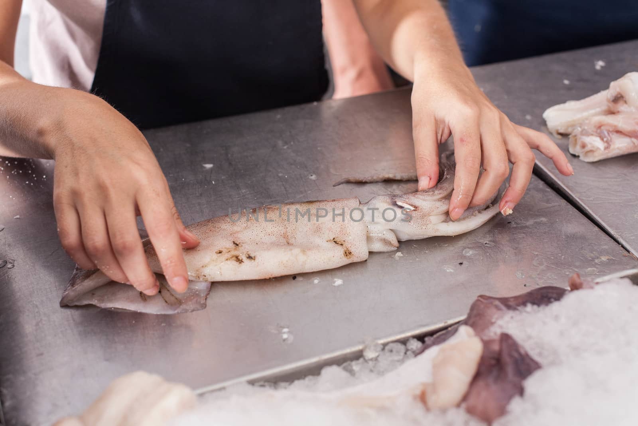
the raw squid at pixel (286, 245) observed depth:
634 mm
